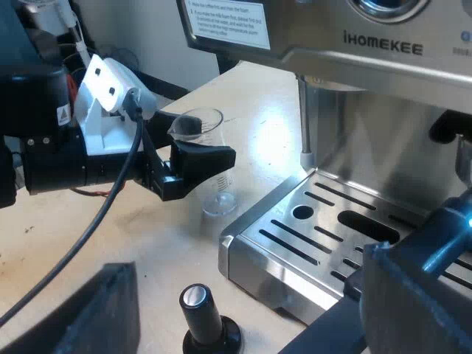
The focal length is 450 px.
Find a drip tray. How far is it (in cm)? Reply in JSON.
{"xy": [292, 257], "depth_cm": 36.9}
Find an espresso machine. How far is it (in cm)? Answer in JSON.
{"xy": [361, 228], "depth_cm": 38.4}
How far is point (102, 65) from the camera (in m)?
0.382
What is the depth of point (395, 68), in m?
0.201
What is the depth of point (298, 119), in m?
0.645
